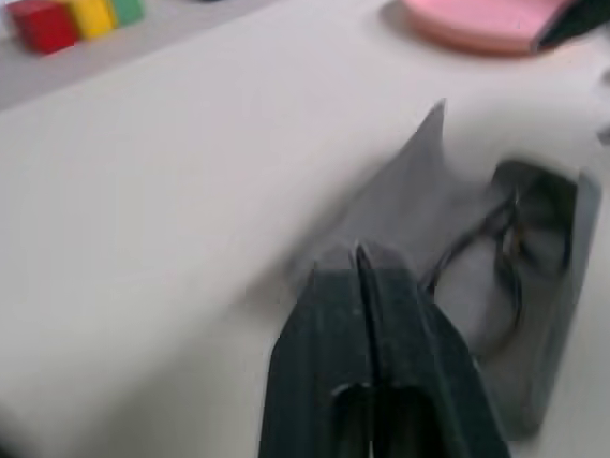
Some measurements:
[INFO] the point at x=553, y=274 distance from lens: 20.8 centimetres
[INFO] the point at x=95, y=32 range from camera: 44.2 centimetres
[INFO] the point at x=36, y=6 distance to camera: 40.6 centimetres
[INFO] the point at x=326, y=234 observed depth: 22.7 centimetres
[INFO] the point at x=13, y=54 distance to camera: 42.2 centimetres
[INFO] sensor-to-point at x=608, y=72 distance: 36.5 centimetres
